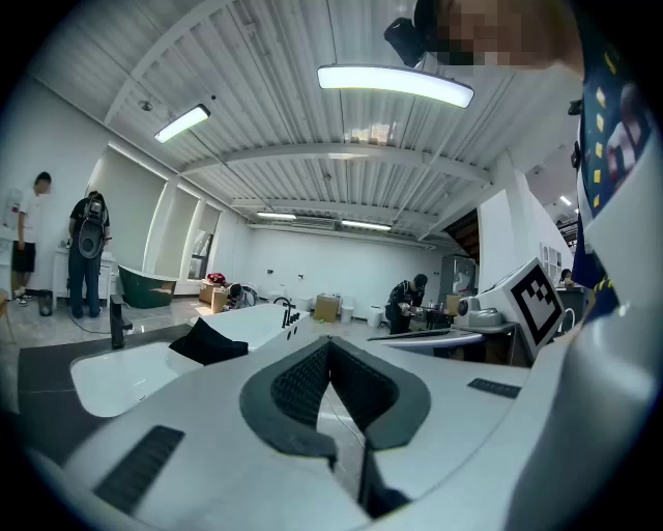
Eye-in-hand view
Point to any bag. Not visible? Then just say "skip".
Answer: <208, 345>
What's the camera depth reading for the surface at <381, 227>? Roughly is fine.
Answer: roughly 12 feet
